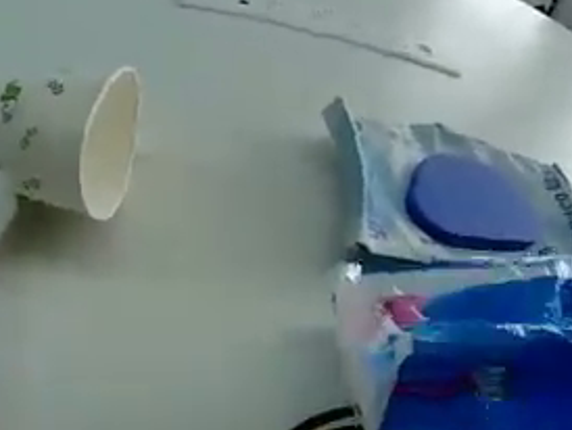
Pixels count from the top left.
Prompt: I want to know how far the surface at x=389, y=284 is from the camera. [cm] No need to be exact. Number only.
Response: 15

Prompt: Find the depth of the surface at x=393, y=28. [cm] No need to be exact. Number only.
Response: 45

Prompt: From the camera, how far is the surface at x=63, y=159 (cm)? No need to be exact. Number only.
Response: 15

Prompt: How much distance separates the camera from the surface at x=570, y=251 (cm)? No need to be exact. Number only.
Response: 27

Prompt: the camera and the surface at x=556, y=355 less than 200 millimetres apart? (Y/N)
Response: Y

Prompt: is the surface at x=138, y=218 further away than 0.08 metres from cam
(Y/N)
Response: Y

